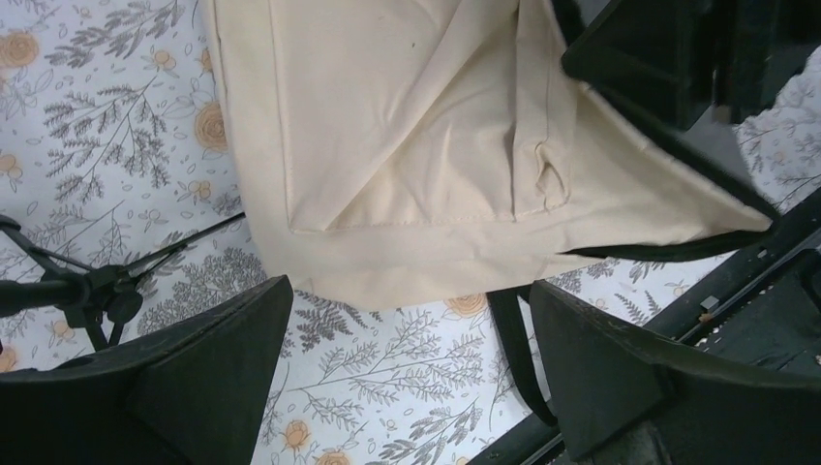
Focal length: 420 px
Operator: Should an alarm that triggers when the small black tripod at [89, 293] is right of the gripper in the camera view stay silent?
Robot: Yes.
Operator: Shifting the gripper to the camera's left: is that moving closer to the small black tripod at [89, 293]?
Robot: Yes.
